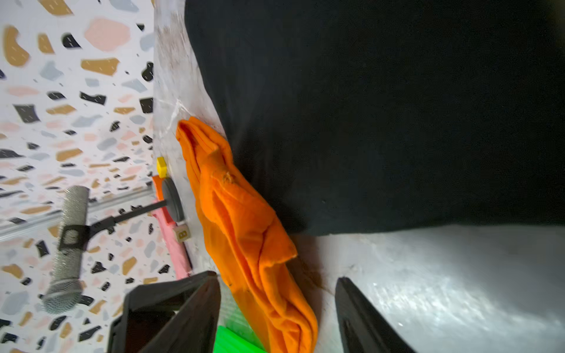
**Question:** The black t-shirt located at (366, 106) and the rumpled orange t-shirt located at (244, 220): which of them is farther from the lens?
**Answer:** the rumpled orange t-shirt

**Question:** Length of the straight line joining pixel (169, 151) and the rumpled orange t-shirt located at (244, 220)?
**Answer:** 39.6 cm

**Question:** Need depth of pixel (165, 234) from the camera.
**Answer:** 67.3 cm

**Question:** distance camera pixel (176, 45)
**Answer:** 25.2 cm

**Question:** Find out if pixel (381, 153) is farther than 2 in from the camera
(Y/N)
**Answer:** Y

